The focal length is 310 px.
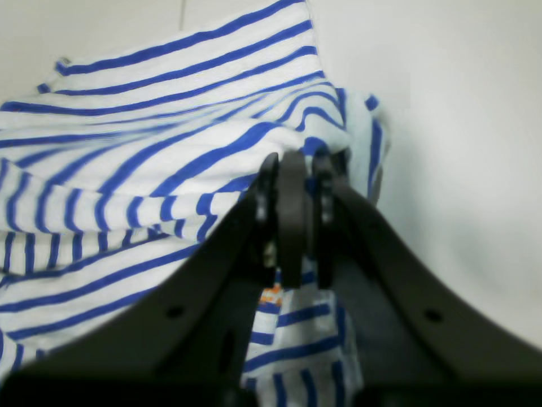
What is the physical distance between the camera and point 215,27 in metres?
0.22

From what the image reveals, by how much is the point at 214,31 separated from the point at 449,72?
15.6 centimetres

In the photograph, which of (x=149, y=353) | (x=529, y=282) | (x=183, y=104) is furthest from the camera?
(x=183, y=104)

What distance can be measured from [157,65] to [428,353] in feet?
0.79

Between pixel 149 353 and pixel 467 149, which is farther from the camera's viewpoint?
pixel 467 149

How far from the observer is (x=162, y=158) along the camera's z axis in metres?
0.19

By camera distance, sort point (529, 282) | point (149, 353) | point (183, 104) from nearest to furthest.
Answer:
point (149, 353) → point (529, 282) → point (183, 104)

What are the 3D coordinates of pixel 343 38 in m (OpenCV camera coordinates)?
(0.047, -0.106, 0.194)

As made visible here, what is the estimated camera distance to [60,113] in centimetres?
24.7

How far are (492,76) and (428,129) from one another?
48mm

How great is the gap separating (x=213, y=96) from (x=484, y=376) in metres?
0.21

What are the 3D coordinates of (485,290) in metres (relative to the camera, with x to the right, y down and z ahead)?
(0.122, 0.050, 0.164)

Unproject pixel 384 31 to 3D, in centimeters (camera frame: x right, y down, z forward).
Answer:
(7.2, -10.8, 18.8)

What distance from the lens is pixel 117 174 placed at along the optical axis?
19.6 centimetres

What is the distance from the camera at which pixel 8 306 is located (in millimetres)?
224

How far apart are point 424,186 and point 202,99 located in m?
0.15

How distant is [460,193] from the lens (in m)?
0.17

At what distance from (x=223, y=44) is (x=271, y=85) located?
4.6 cm

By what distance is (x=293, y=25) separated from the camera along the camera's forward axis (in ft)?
0.66

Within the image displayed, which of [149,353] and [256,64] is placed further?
[256,64]

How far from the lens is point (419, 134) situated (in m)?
0.18

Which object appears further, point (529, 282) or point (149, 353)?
point (529, 282)

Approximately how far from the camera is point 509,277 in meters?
0.16
